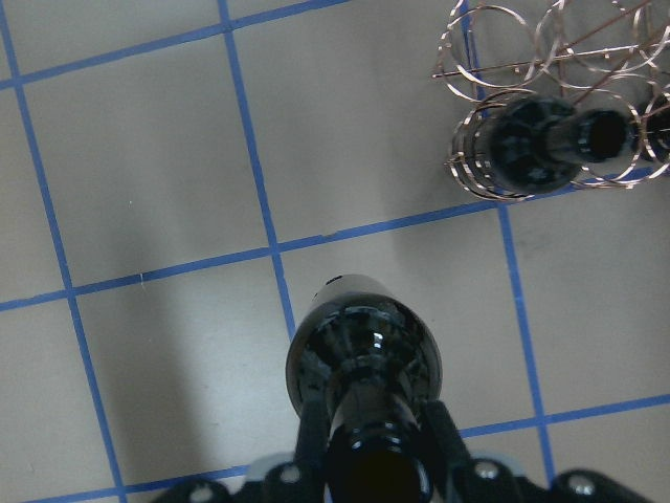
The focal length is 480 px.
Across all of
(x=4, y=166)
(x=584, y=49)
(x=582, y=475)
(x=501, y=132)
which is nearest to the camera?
(x=582, y=475)

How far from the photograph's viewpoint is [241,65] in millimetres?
509

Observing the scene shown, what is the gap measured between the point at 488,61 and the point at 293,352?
1.316 ft

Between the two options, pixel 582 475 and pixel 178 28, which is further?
pixel 178 28

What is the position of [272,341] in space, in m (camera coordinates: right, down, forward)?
(-0.076, 0.102, 0.534)

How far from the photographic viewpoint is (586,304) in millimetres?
505

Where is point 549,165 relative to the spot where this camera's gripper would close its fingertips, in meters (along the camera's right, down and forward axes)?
(0.122, -0.113, 0.150)

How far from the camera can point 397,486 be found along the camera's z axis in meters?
0.122

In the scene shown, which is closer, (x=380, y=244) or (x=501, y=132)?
(x=501, y=132)

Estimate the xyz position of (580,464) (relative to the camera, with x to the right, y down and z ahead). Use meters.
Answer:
(0.259, 0.234, 0.521)

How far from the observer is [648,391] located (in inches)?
20.01

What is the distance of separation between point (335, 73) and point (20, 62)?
0.348 m

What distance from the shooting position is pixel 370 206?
51.3cm

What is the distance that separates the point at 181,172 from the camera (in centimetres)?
52.4

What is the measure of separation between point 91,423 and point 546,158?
55.6 centimetres

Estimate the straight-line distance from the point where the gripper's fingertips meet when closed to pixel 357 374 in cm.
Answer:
2.5

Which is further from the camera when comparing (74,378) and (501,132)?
(74,378)

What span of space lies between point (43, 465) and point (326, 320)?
546mm

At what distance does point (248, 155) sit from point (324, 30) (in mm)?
151

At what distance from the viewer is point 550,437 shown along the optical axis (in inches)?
20.50

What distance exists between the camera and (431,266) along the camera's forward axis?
513mm

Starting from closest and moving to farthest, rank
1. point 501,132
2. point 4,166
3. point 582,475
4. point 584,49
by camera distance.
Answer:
point 582,475, point 501,132, point 584,49, point 4,166

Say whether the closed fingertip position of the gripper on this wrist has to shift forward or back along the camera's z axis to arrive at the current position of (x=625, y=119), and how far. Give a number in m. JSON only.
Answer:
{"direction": "forward", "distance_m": 0.083}

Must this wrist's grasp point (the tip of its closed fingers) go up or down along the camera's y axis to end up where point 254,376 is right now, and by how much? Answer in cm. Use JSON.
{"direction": "down", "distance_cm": 8.3}

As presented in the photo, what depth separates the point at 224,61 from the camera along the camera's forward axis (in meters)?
0.510

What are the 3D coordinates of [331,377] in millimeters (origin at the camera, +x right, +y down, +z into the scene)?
(-4, 51, 192)

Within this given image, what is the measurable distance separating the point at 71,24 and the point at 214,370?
1.335 ft
